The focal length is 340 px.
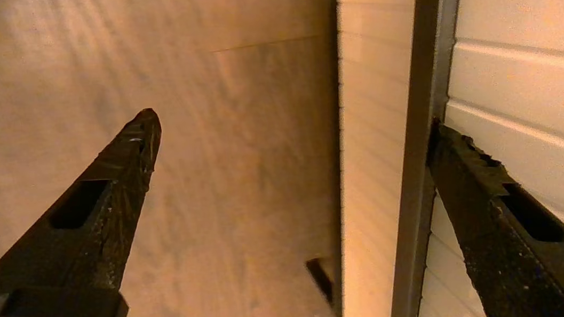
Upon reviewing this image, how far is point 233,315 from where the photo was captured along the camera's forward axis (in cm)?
52.4

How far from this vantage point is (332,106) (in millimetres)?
420

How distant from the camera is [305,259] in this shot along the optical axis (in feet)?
1.712

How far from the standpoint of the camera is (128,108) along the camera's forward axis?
339 mm

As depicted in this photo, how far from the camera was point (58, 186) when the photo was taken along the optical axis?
348mm

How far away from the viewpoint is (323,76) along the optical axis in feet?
1.305

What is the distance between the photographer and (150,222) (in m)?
0.404
